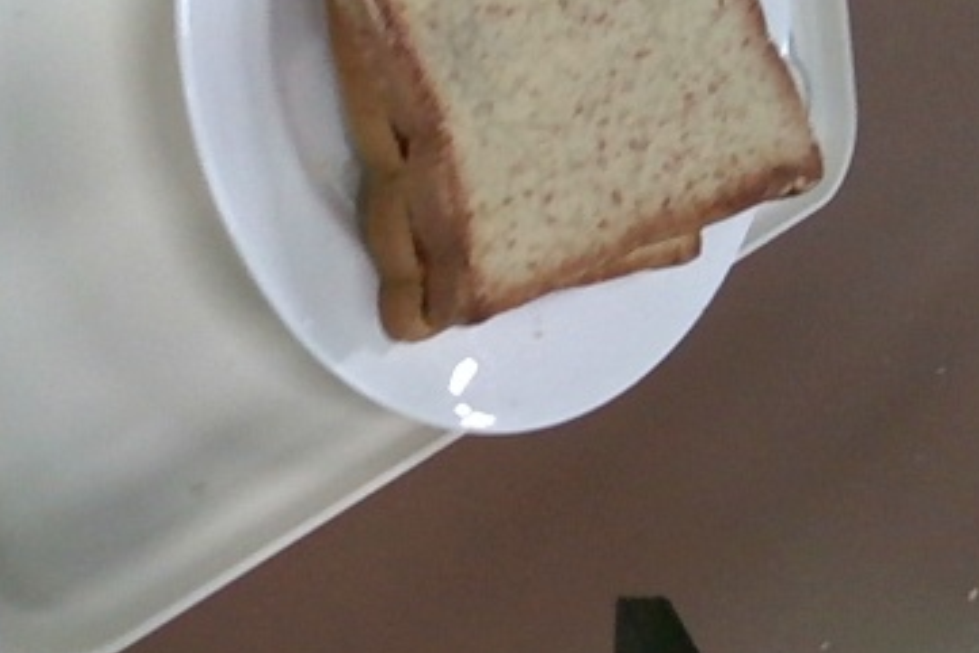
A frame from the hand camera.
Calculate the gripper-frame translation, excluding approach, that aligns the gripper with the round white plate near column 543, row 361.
Move the gripper 5.8 centimeters to the right and 1.1 centimeters up.
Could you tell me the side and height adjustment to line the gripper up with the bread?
Adjust 5.5 centimeters to the right and 8.6 centimeters up.
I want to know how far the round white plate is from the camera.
That's 30.0 centimeters.
